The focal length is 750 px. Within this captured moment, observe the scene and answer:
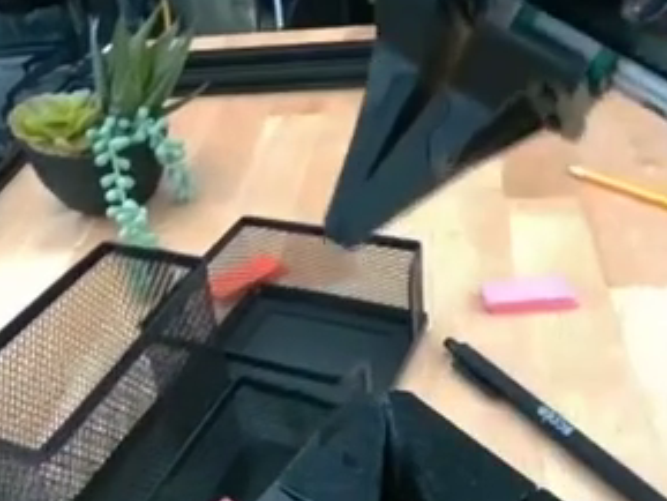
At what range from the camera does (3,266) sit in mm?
482

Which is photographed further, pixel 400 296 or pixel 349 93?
pixel 349 93

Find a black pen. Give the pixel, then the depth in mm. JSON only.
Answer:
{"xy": [566, 437], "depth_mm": 318}

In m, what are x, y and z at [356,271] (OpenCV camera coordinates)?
(0.011, 0.011, 0.392)

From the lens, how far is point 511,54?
0.671 ft

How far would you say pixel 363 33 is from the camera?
774 mm

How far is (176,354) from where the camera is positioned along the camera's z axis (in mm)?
299

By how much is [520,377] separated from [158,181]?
0.945ft

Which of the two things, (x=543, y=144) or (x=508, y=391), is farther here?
(x=543, y=144)

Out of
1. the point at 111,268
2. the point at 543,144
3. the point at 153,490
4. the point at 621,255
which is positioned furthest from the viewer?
the point at 543,144

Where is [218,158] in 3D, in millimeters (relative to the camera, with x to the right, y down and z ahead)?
(-92, -72, 590)

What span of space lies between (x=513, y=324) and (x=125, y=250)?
20.5 centimetres

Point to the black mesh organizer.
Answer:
[208, 370]

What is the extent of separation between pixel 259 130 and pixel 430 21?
0.424 meters

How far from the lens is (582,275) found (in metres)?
0.423

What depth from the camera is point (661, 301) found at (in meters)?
0.400

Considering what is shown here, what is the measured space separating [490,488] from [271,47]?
70.6 centimetres

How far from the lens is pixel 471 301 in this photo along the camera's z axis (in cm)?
41.4

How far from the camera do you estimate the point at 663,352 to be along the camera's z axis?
368 millimetres
